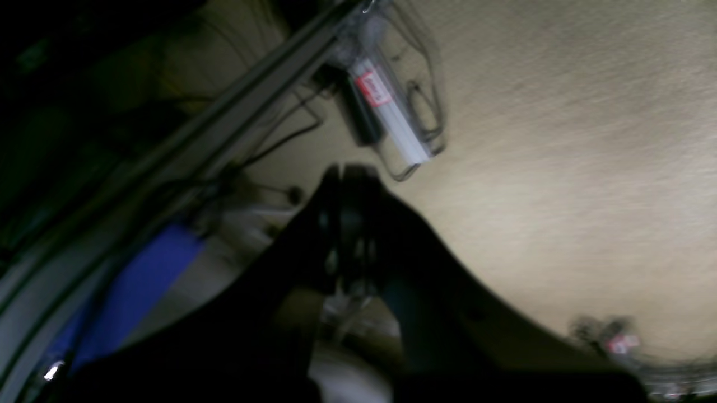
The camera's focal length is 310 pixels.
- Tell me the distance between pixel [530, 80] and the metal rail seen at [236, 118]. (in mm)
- 518 mm
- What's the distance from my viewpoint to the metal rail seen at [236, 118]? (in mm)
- 353 mm
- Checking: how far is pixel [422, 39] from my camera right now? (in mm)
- 580 mm
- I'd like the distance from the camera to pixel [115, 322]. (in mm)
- 265 mm
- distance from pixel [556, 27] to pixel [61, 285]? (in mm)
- 716 mm
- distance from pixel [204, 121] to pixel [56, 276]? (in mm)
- 189 mm
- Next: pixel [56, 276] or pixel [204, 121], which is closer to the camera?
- Pixel [56, 276]
